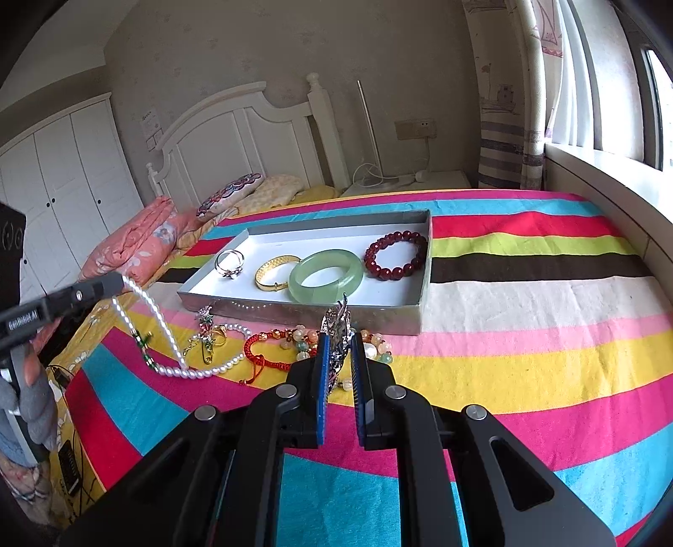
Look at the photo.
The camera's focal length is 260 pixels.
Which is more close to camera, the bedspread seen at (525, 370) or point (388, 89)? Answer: Should be the bedspread seen at (525, 370).
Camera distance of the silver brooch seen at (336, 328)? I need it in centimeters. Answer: The silver brooch seen at (336, 328) sits about 12.9 centimeters away.
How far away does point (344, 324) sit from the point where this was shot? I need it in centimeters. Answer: Maybe 13.0 centimeters.
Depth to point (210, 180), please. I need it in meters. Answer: It's 1.403 meters away.
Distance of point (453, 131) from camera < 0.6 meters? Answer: Nope
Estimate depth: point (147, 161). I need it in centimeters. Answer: About 152.1 centimeters.
